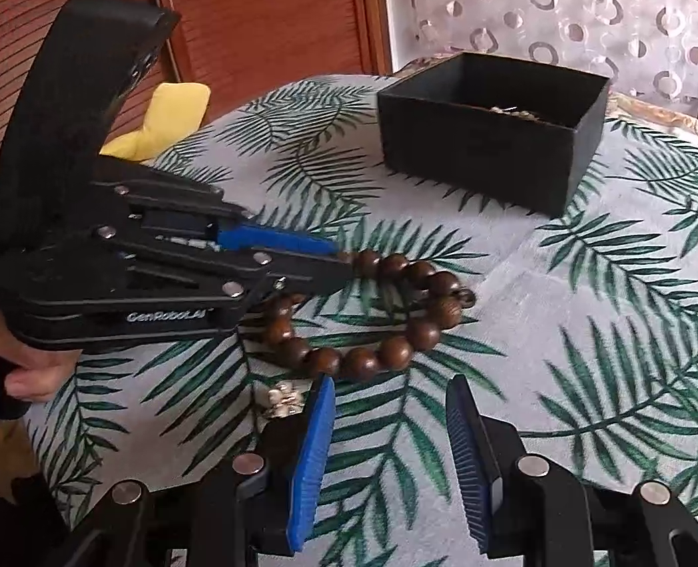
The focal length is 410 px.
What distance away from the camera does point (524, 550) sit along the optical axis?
2.43 inches

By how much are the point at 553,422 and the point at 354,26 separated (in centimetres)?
141.9

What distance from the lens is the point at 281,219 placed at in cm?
25.6

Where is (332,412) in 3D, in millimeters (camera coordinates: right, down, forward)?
(-5, 37, 113)

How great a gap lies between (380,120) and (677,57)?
1985mm

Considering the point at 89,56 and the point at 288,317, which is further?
the point at 288,317

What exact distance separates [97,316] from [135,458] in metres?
0.079

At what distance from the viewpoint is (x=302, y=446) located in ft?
0.287

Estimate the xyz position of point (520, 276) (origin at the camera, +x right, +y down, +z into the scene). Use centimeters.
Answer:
(8.2, -0.3, 18.5)

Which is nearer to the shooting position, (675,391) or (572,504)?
(572,504)

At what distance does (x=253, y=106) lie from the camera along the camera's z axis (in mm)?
448

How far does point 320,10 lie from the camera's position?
1.063 metres

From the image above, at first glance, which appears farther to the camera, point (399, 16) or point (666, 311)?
point (399, 16)

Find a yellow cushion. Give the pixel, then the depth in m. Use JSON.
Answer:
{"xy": [160, 123], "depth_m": 0.599}

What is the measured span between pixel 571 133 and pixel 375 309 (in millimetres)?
131

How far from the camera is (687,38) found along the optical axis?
1.111m

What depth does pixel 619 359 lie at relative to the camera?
14.1 centimetres

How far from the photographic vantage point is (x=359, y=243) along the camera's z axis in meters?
0.224
